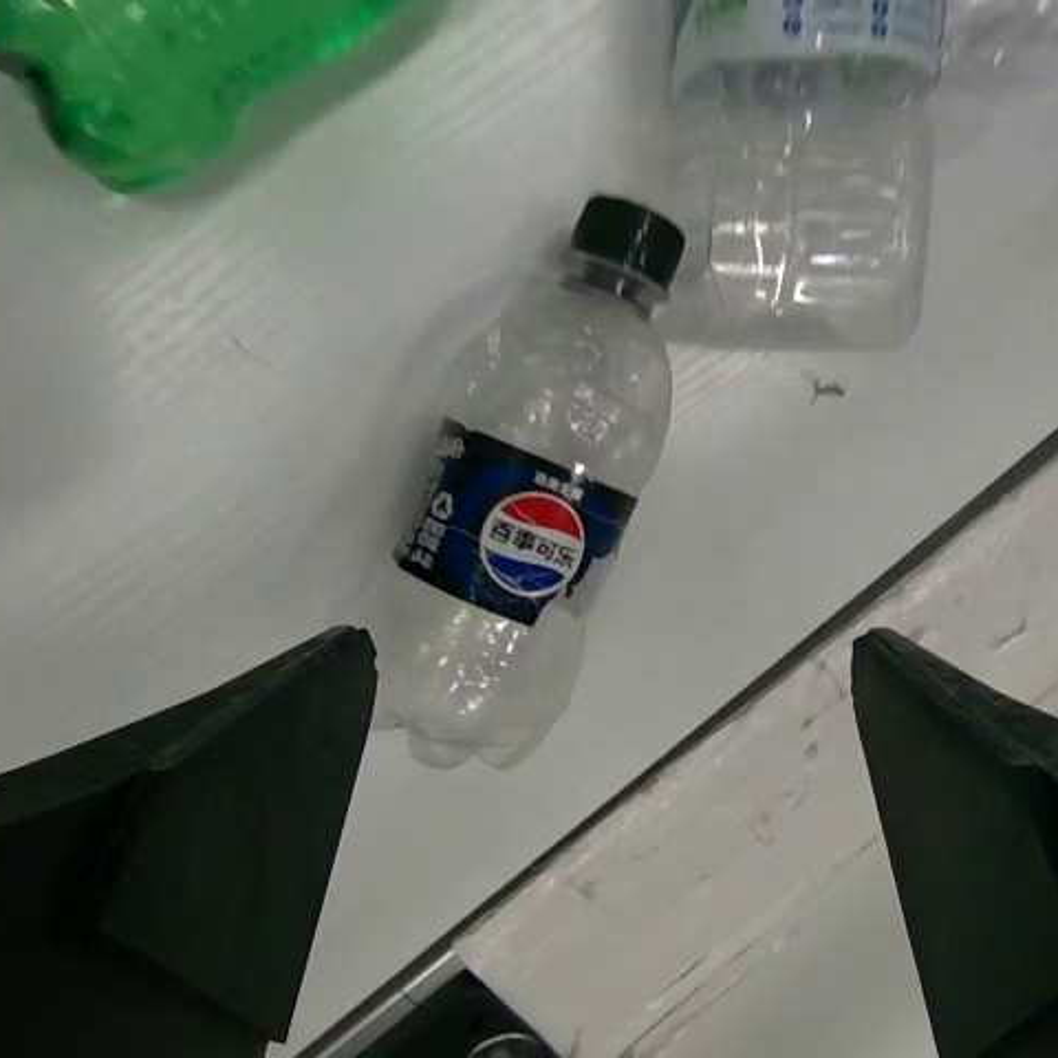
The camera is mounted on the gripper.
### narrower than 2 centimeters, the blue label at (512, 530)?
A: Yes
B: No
B

